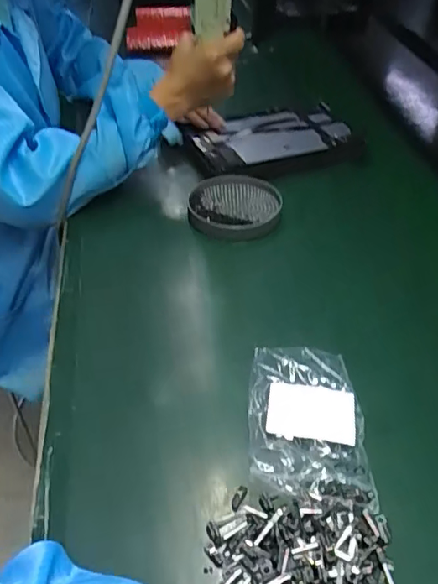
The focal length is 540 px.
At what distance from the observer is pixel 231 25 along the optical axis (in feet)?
2.132

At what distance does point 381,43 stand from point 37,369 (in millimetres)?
1071

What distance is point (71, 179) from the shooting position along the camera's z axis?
624 millimetres

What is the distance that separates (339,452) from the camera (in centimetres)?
41.5

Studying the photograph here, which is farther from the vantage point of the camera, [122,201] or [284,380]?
[122,201]

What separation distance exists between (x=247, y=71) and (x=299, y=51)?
0.455 feet

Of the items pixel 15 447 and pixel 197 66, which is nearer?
pixel 197 66

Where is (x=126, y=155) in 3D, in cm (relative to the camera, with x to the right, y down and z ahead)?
(-11.3, -16.6, 65.9)

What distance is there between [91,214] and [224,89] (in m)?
0.228

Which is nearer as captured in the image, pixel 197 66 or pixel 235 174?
pixel 197 66

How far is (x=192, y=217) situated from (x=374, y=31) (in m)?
0.895

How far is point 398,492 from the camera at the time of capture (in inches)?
16.07

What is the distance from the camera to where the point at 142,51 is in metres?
1.116

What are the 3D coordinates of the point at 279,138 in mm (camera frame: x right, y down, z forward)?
(90, -229, 798)

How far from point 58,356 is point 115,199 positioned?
0.253 meters

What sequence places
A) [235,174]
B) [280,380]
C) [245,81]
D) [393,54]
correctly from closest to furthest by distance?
[280,380] < [235,174] < [245,81] < [393,54]

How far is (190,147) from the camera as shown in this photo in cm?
73.5

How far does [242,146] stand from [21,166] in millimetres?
316

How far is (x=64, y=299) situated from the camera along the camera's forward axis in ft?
1.847

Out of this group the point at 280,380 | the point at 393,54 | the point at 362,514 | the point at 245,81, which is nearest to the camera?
the point at 362,514

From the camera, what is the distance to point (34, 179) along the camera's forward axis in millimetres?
596

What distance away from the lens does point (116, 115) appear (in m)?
0.626

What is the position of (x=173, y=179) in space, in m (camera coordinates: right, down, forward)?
(-0.060, -0.148, 0.714)
